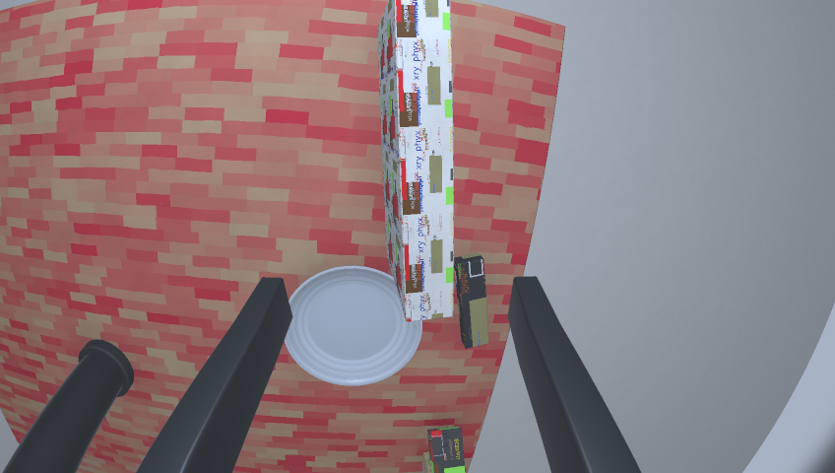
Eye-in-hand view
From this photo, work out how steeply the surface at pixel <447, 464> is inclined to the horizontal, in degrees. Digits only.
40
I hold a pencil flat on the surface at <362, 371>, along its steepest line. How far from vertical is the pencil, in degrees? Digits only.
63
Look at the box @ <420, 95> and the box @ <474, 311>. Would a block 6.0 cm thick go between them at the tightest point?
Nope.
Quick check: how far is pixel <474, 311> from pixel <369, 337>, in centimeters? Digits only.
13.2
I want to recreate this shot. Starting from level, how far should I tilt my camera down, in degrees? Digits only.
69
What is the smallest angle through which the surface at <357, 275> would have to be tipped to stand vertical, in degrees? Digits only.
63
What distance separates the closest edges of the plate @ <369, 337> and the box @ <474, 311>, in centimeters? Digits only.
4.9
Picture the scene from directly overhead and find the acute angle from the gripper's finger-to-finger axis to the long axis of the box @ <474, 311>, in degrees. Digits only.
83
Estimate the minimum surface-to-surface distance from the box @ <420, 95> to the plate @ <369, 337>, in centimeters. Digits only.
1.2
